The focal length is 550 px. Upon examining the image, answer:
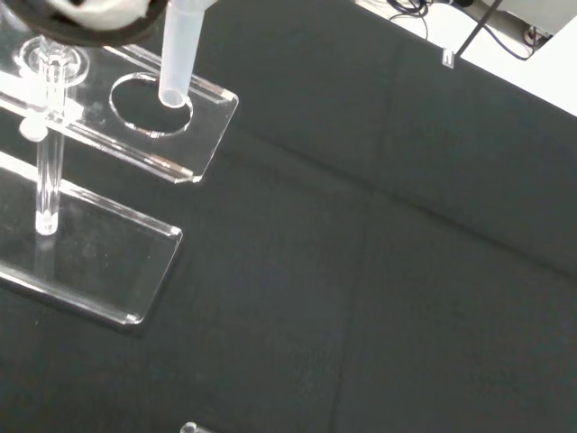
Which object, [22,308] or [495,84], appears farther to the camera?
[495,84]

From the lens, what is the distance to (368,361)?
495mm

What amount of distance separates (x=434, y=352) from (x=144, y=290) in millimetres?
276

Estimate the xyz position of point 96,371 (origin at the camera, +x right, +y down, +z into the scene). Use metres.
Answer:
(-0.142, 0.112, 0.404)

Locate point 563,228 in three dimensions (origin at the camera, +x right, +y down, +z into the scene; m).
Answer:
(0.348, 0.015, 0.711)

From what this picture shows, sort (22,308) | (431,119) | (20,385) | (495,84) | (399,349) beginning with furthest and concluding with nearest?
(495,84)
(431,119)
(399,349)
(22,308)
(20,385)

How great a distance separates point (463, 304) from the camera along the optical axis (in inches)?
22.66

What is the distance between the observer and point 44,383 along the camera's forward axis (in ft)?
1.27

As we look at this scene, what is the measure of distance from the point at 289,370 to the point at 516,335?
0.26 meters

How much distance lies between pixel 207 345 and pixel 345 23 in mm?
516

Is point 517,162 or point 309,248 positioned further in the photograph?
point 517,162

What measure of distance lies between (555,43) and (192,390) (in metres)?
1.93

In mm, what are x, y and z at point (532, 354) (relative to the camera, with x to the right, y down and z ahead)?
(249, 143, 575)

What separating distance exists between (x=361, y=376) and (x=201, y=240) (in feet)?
0.61

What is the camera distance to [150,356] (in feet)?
1.39

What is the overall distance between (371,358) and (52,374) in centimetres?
26.3

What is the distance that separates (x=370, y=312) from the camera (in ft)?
1.72

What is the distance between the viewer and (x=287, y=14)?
0.73m

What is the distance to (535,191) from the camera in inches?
28.76

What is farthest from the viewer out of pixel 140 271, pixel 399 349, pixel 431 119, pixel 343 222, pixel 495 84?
pixel 495 84

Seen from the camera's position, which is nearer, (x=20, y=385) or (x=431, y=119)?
(x=20, y=385)

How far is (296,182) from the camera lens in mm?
577

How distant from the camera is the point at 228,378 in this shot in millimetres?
438
